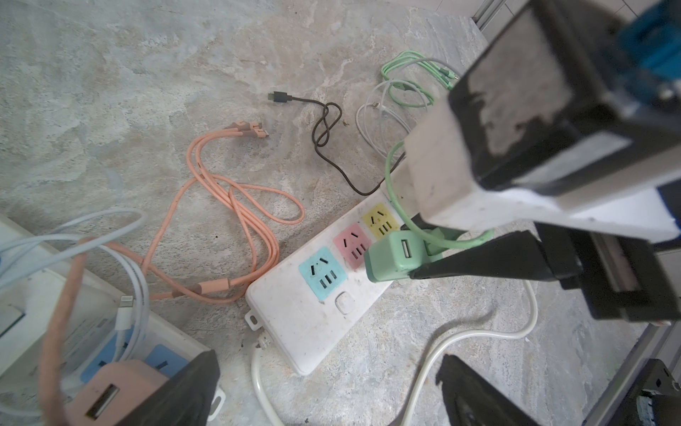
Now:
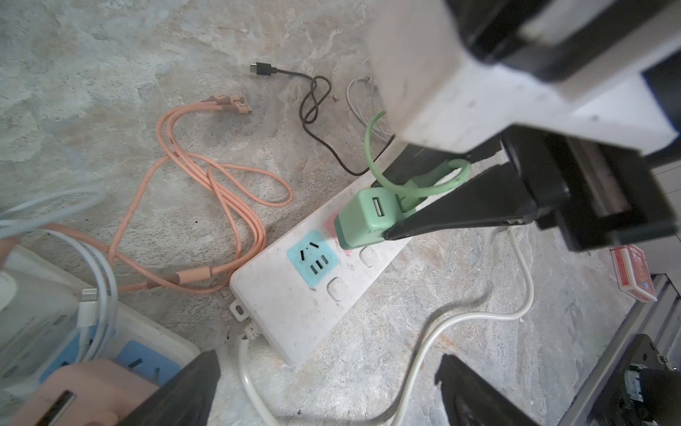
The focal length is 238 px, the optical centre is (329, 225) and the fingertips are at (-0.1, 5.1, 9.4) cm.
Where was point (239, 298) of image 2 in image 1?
[254, 308]
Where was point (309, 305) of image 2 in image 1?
[318, 317]
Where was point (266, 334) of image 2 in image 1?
[278, 344]
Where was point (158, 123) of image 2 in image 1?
[187, 148]
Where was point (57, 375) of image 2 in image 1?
[105, 370]
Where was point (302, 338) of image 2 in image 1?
[311, 348]
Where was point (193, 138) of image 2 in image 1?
[215, 160]
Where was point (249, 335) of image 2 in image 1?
[262, 344]
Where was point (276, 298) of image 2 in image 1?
[287, 310]
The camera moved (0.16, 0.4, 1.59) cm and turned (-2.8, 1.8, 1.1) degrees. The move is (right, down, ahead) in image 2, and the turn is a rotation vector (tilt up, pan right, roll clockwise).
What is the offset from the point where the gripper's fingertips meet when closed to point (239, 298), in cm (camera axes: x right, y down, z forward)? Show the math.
Match in image 1: (254, 308)
Lens distortion: small
Without the rotation = (254, 308) rotated by (2.8, -1.8, -1.1) degrees = (248, 297)
Disparity in x = 248 − 239 = 9 px, too small to triangulate
Estimated depth ≈ 17.0 cm
Right of the camera ≈ -6.4 cm
Down from the camera ≈ 4.8 cm
Offset = (right, down, depth) − fingertips = (-6.4, 4.8, 17.0) − (-0.1, 5.1, 9.4) = (-6.3, -0.3, 7.6) cm
If I closed now, would that point be between the fingertips? no
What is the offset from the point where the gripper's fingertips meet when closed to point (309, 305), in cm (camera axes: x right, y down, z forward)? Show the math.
Match in image 1: (318, 317)
Lens distortion: small
Without the rotation = (318, 317) rotated by (2.8, -1.8, -1.1) degrees = (312, 304)
Disparity in x = 312 − 309 = 3 px, too small to triangulate
Estimated depth ≈ 18.3 cm
Right of the camera ≈ -1.5 cm
Down from the camera ≈ 5.7 cm
Offset = (right, down, depth) − fingertips = (-1.5, 5.7, 18.3) − (-0.1, 5.1, 9.4) = (-1.4, 0.6, 8.9) cm
If I closed now, would that point be between the fingertips? no
